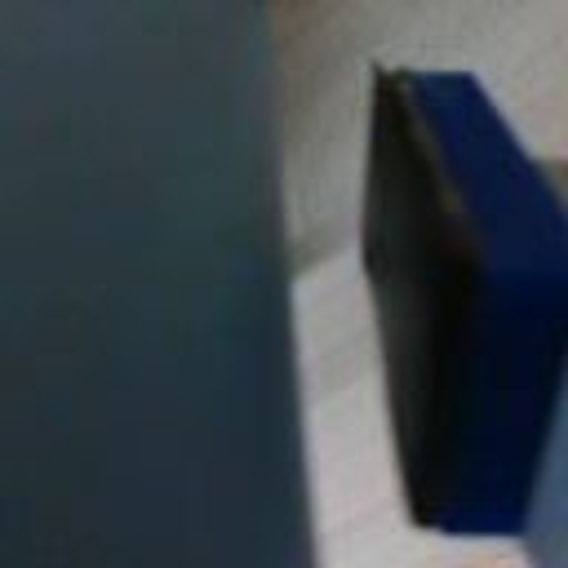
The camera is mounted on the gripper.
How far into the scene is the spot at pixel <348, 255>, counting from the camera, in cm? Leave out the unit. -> 12.5
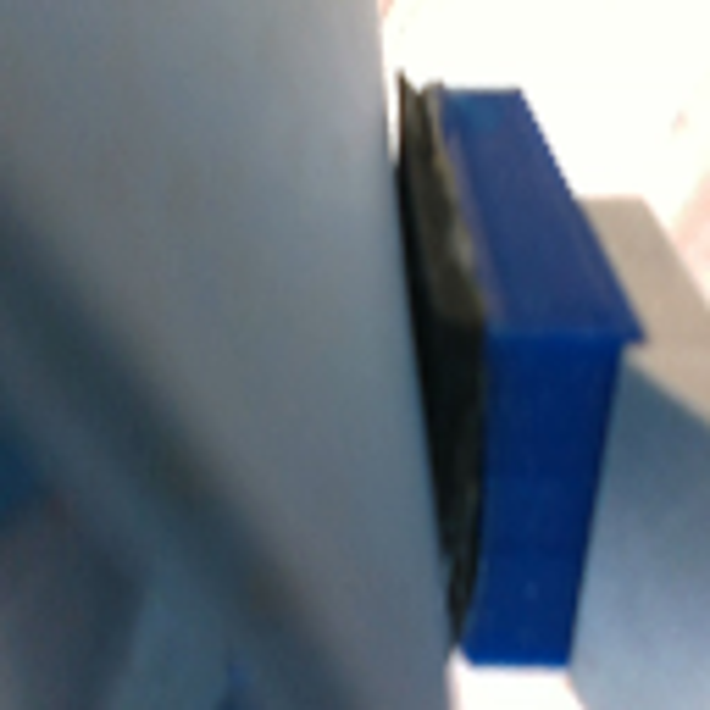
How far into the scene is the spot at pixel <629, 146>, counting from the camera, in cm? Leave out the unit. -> 26.5
